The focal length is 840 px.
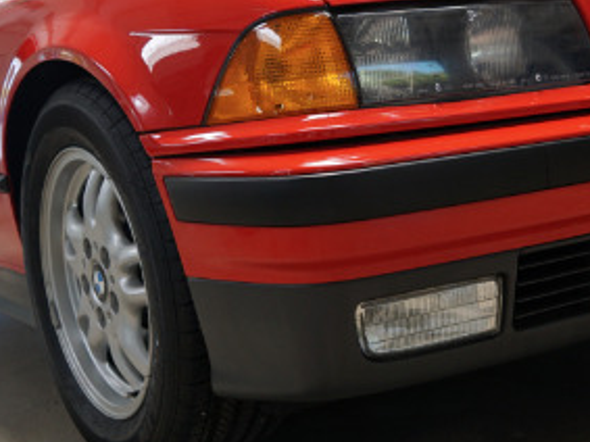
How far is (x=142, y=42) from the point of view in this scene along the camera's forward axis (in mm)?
1241

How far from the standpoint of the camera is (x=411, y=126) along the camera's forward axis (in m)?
1.07

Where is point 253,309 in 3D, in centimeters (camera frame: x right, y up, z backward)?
(-5, -11, -111)

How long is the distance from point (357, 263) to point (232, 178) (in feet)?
0.63

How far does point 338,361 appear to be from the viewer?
3.59 feet

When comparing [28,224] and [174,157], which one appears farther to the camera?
[28,224]

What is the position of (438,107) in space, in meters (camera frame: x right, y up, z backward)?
(0.19, 0.15, -1.10)

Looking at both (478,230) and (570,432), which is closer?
(478,230)

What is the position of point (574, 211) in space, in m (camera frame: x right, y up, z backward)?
(0.38, 0.01, -1.12)

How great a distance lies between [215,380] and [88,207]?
1.65ft

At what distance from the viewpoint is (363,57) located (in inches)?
44.0

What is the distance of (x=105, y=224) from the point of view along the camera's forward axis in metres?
1.49

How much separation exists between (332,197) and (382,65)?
220mm

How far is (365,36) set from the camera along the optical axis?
112 centimetres

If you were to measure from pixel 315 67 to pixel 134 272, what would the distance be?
0.57 metres

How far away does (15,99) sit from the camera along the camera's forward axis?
164cm

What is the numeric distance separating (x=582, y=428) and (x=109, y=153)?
2.95ft

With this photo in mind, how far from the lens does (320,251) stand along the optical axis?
40.9 inches

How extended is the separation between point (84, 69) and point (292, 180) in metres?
0.53

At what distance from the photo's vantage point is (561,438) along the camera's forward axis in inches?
54.5

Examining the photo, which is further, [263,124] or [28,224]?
[28,224]
